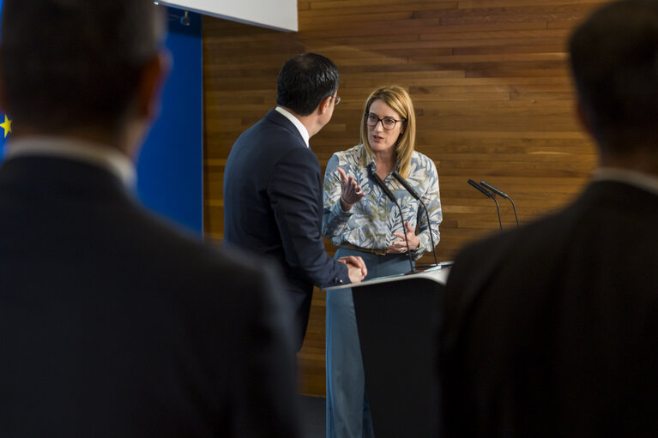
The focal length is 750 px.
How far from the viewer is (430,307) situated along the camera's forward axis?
2623mm

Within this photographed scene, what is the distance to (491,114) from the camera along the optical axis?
14.9 feet

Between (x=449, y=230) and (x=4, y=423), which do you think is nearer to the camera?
(x=4, y=423)

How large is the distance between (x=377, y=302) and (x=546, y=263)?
1.80 m

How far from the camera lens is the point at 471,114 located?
4.61m

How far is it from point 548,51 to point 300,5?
1.66 m

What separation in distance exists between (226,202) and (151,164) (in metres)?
1.90

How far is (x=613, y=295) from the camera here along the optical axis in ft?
2.94

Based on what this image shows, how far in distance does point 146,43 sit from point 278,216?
199 cm

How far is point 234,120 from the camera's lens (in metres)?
5.21

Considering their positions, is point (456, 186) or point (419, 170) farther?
point (456, 186)

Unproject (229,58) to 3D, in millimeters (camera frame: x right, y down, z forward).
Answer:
(-692, -1115, 5191)

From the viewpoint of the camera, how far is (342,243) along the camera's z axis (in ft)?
12.0

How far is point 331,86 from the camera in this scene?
2963 millimetres

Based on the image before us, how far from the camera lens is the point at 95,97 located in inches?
29.3

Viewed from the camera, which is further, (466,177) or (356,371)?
(466,177)

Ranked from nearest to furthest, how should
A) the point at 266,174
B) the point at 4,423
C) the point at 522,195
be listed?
the point at 4,423, the point at 266,174, the point at 522,195

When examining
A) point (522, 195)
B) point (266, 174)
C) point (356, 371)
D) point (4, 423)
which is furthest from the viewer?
point (522, 195)

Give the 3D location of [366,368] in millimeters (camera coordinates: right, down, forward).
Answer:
(140, 553, 2768)

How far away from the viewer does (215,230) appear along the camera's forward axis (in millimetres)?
5348

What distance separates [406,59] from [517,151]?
3.02 ft

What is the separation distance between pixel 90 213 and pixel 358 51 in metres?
4.29

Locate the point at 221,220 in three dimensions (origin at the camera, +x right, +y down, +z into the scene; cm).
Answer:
(-76, 1, 532)
